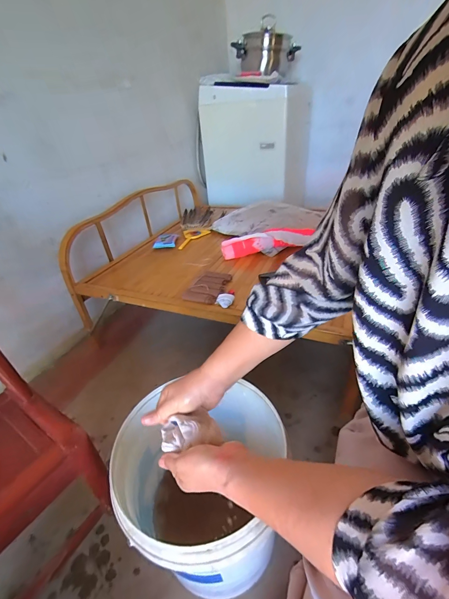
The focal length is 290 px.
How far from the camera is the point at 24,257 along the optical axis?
96.2 cm

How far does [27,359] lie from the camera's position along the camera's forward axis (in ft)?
3.36

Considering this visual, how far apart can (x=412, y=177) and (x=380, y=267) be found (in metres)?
0.06

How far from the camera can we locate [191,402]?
0.41m

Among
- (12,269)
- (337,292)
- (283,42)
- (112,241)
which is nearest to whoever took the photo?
(337,292)

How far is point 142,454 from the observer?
1.830ft

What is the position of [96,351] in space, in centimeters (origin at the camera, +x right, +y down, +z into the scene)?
(-54.7, 22.4, 122.3)

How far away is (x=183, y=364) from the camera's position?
1.07 metres

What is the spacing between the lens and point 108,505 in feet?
2.07

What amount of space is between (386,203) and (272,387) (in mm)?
828

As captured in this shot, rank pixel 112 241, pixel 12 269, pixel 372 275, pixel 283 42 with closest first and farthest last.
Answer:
pixel 372 275 → pixel 12 269 → pixel 112 241 → pixel 283 42

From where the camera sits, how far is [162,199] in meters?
1.42

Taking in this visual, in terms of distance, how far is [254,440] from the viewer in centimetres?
58.1

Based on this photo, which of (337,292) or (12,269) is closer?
(337,292)

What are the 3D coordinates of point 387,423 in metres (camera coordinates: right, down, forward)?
(0.153, 0.117, 0.269)

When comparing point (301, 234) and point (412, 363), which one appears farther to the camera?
point (301, 234)

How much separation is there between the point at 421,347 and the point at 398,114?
0.523 feet

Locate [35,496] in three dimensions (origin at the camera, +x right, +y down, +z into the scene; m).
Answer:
(-0.318, 0.330, 0.479)

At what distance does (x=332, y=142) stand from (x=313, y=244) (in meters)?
2.06

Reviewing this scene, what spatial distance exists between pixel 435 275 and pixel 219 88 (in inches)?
67.89

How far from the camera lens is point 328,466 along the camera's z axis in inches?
10.41

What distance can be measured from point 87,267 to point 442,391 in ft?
4.01
